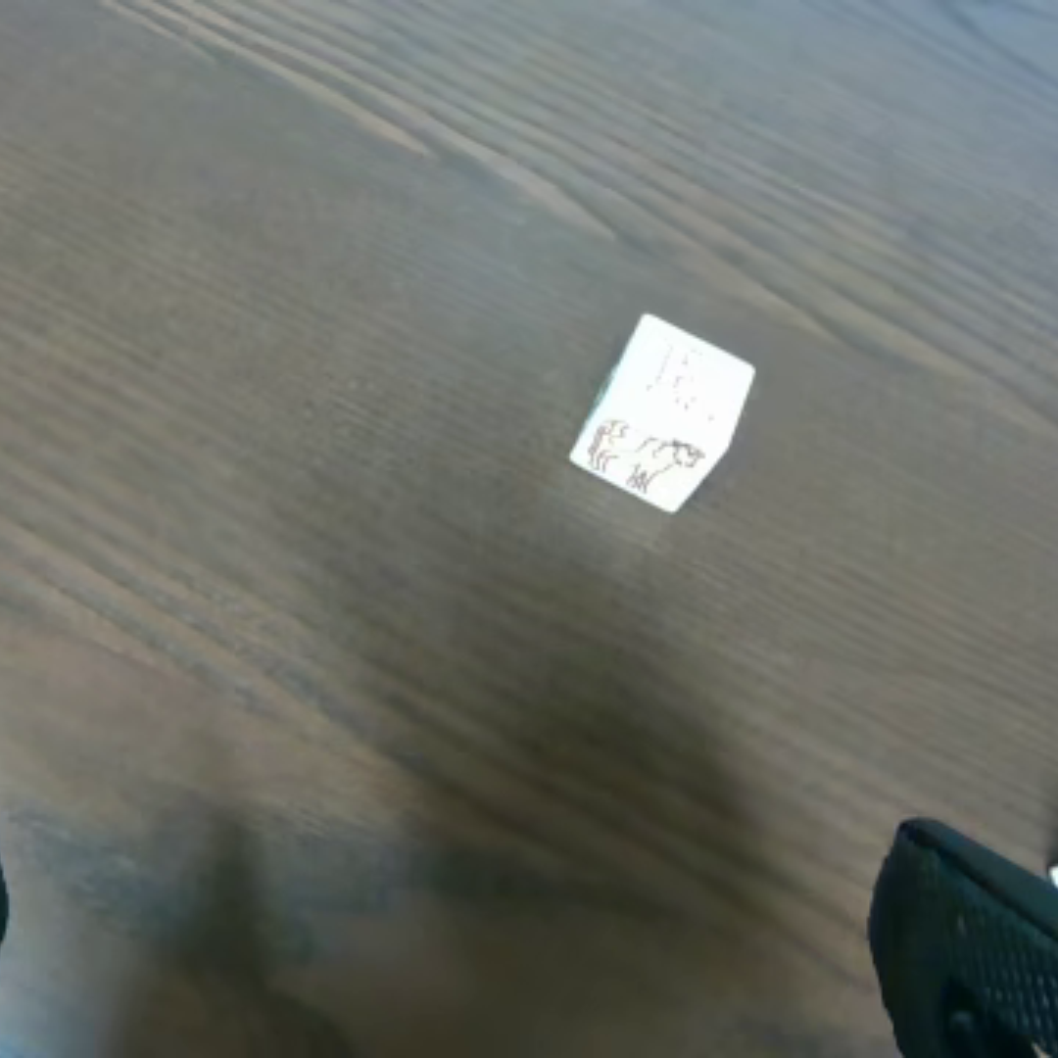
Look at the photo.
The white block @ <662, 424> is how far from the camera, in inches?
8.5 in

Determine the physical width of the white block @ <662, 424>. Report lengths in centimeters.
3.1 cm

